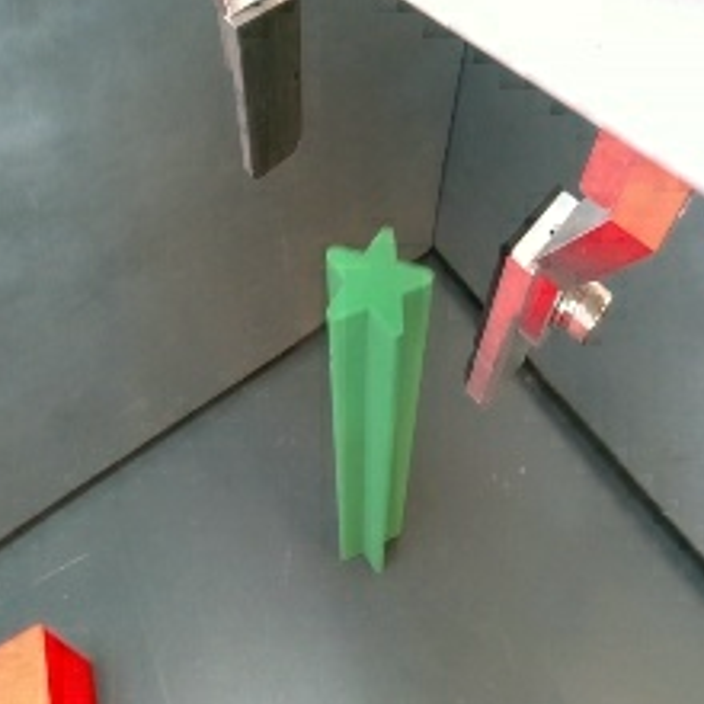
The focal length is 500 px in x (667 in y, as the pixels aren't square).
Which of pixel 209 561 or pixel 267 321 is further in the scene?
pixel 267 321

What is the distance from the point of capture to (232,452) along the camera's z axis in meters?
0.301

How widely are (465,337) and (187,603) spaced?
0.211 meters

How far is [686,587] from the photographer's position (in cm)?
26.3

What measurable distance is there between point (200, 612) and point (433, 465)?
5.62 inches

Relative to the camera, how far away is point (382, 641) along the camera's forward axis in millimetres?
251

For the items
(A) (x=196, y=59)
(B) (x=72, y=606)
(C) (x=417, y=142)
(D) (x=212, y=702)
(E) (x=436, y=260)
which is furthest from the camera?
(E) (x=436, y=260)

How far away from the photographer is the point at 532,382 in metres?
0.324

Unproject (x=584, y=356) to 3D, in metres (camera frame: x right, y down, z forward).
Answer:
(0.137, 0.002, 0.299)

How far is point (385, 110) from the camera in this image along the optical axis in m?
0.335

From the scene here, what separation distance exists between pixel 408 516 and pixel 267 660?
0.306 feet

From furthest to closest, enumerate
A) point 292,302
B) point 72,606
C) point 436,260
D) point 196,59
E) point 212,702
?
1. point 436,260
2. point 292,302
3. point 196,59
4. point 72,606
5. point 212,702

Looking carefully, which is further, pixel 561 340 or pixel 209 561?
pixel 561 340

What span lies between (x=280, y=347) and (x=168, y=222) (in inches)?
3.52

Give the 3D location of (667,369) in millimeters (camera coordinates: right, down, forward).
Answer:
(164, 7, 264)

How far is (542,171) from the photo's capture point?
31.0cm

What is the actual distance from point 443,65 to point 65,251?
0.855ft

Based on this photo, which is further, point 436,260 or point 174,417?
point 436,260

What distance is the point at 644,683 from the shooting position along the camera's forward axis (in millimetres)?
242

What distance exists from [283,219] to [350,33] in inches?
3.97

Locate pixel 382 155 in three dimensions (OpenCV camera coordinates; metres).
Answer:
(0.020, -0.100, 0.339)

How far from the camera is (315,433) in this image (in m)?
0.307

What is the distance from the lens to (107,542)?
0.902 feet
